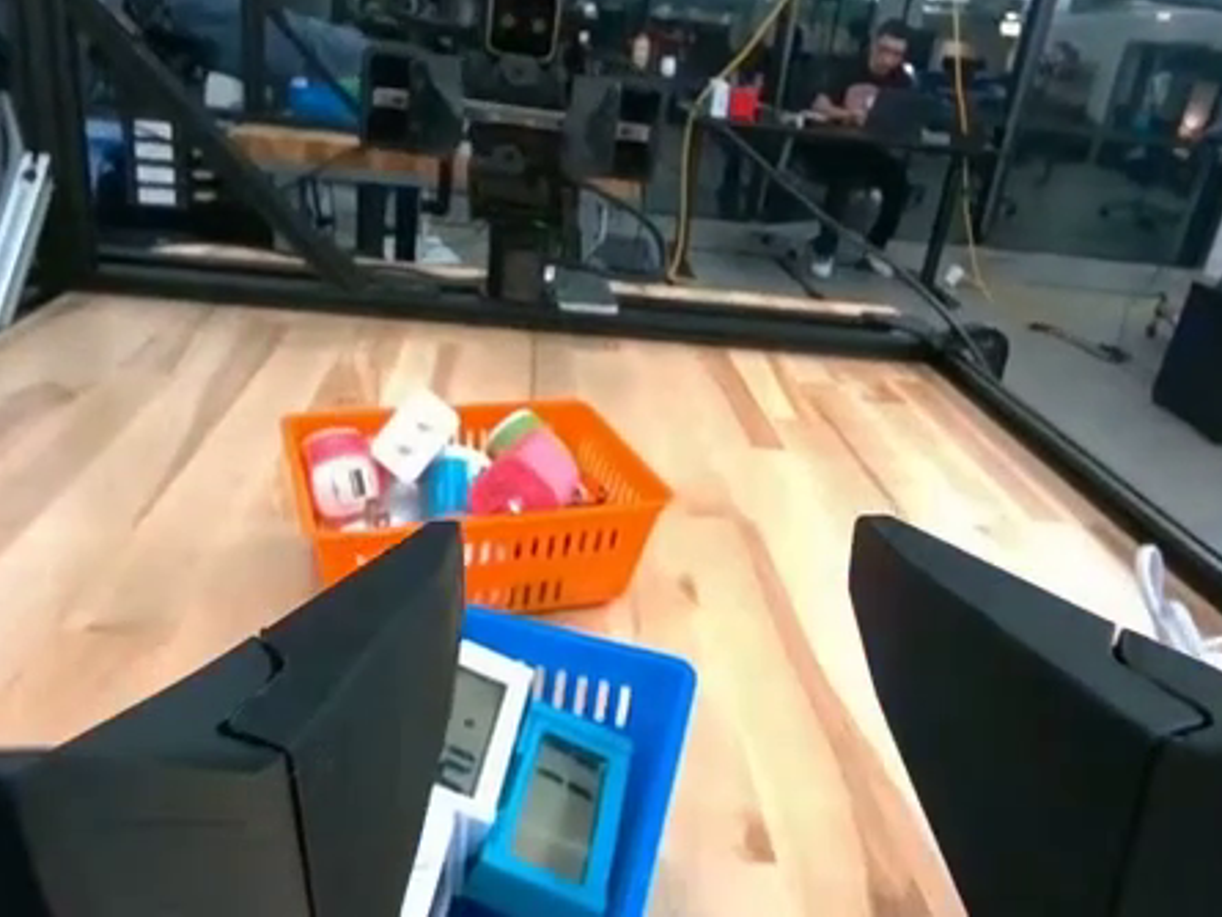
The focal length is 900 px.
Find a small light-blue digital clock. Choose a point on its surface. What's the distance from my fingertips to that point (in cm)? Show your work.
Where the fingertips would meet: at (681, 566), depth ≈ 10.9 cm
Small light-blue digital clock: at (539, 874), depth ≈ 23.4 cm
Forward = object depth − fingertip depth = 23.4 − 10.9 = 12.5 cm
Right of the fingertips ≈ -2.5 cm
Down from the fingertips ≈ 10.2 cm
Straight-line distance = √(forward² + right² + down²) = √(12.5² + (-2.5)² + 10.2²) = 16.3 cm
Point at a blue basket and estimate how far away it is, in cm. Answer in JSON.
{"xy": [627, 685], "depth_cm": 28.2}
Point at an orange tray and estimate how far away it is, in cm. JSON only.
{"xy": [553, 561], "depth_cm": 38.1}
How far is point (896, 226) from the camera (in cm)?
418.2
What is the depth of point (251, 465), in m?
0.487
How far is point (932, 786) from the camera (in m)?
0.088
